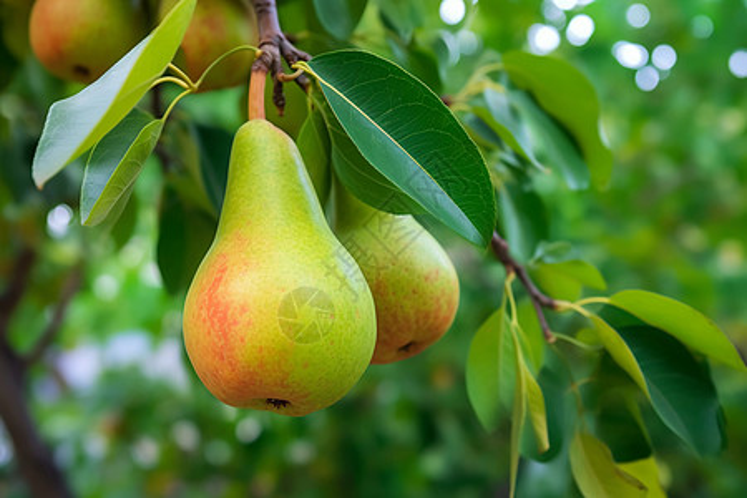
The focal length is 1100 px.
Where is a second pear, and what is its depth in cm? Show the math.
Pixel: (399, 276)
Opposite edges: (337, 181), (430, 344)
Apparent size = √((430 − 337)² + (344 − 181)²) = 188 px
Actual size ≈ 7.8 cm
Depth = focal length × actual size / apparent size = 1100 × 7.8 / 188 = 45.6 cm
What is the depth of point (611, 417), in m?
0.52
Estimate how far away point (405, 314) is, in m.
0.45
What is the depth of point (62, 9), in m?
0.52
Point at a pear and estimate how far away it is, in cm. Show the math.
Pixel: (276, 289)
Opposite edges: (259, 120), (289, 412)
Apparent size = √((289 − 259)² + (412 − 120)²) = 294 px
Actual size ≈ 10.5 cm
Depth = focal length × actual size / apparent size = 1100 × 10.5 / 294 = 39.3 cm
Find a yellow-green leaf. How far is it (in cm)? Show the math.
Pixel: (620, 351)
Opposite edges: (593, 316), (649, 397)
Apparent size = √((649 − 593)² + (397 − 316)²) = 98 px
Actual size ≈ 4.4 cm
Depth = focal length × actual size / apparent size = 1100 × 4.4 / 98 = 49.4 cm
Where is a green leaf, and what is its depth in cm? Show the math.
Pixel: (410, 138)
Opposite edges: (329, 53), (492, 233)
Apparent size = √((492 − 329)² + (233 − 53)²) = 243 px
Actual size ≈ 9.2 cm
Depth = focal length × actual size / apparent size = 1100 × 9.2 / 243 = 41.6 cm
